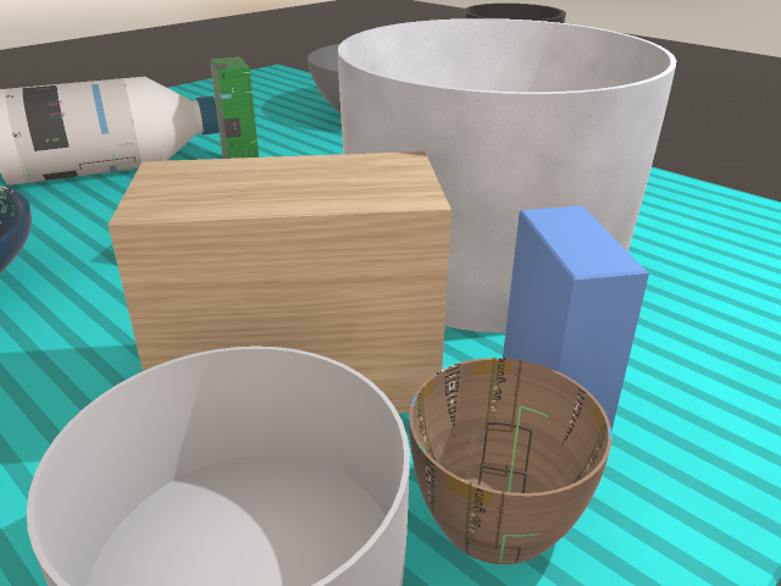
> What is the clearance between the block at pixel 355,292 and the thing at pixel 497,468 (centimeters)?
2.7
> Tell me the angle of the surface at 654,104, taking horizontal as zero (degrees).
89
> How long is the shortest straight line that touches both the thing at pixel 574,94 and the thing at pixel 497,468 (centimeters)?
8.3
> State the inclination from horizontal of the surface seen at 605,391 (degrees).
90
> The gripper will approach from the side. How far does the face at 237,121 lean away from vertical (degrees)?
0
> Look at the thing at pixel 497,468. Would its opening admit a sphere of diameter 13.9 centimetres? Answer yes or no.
no
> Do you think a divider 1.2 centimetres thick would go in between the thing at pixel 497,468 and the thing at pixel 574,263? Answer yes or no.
no
